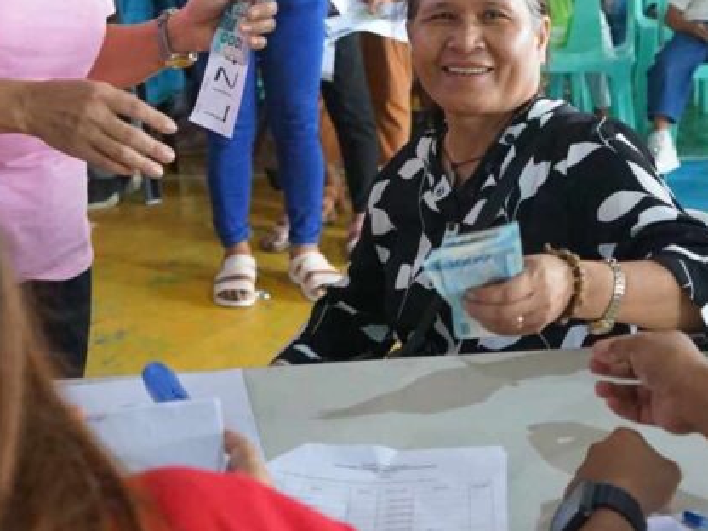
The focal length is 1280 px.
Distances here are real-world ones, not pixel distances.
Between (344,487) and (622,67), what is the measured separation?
4218mm

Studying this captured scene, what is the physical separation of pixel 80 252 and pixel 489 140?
665 millimetres

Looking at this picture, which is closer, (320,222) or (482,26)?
(482,26)

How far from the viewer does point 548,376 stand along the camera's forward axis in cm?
153

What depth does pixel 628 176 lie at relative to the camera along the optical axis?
167 centimetres

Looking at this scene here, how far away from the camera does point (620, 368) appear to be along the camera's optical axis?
1.32 meters

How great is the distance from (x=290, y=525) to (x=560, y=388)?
786 mm

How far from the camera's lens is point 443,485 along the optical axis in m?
1.28

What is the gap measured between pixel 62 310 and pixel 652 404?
1.10 m

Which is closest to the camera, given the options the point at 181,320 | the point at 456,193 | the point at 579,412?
the point at 579,412

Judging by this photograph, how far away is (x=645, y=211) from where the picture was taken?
5.42 ft

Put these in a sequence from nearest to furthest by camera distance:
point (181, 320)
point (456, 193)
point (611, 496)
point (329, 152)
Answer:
point (611, 496)
point (456, 193)
point (181, 320)
point (329, 152)

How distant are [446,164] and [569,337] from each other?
1.10 ft

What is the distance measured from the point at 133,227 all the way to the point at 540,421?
137 inches

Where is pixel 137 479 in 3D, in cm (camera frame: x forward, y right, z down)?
(74, -12, 12)

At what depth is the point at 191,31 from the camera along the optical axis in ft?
6.90

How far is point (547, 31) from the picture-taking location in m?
1.96

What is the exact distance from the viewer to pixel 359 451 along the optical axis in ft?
4.49

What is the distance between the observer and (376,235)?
6.30ft

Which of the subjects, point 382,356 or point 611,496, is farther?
point 382,356

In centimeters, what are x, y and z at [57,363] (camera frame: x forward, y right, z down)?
(82, -18, 6)

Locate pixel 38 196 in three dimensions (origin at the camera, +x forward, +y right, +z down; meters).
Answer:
(1.94, -0.46, -0.10)
